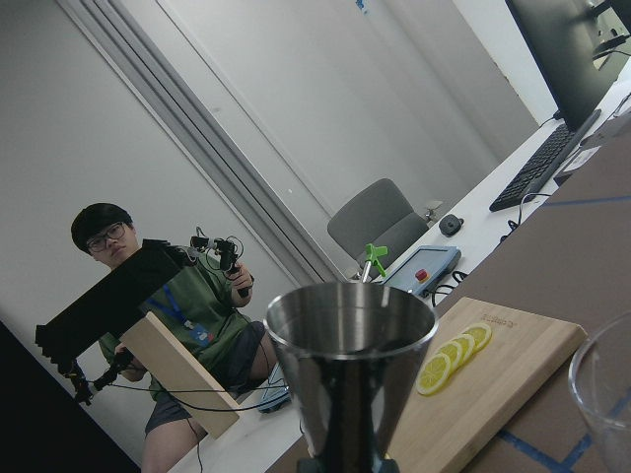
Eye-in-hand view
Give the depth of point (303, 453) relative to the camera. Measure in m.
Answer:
Close to 0.688 m.
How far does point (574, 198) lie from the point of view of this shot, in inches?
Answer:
Its depth is about 30.4 in.
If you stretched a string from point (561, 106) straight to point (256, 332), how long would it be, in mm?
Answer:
Close to 1159 mm.
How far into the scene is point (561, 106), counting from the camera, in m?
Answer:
Roughly 0.925 m.
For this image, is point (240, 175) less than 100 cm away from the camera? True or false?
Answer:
True
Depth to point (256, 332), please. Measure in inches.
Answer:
About 63.9 in.
